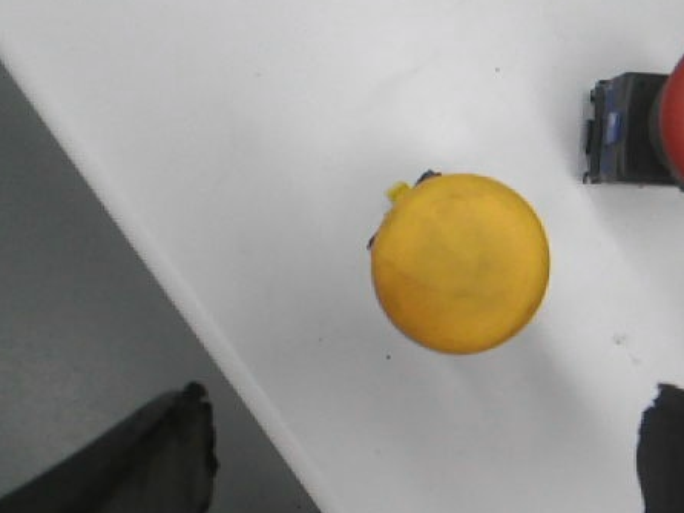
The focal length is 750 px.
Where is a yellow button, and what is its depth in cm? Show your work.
Position in the image: (462, 246)
Endpoints: (460, 174), (460, 352)
Apparent size = 352 - 174 = 178 px
Real size ~ 3.8 cm
Distance = focal length * real size / apparent size = 750 * 3.8 / 178 = 16.0 cm
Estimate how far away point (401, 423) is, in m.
0.24
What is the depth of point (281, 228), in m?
0.23
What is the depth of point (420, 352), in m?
0.23
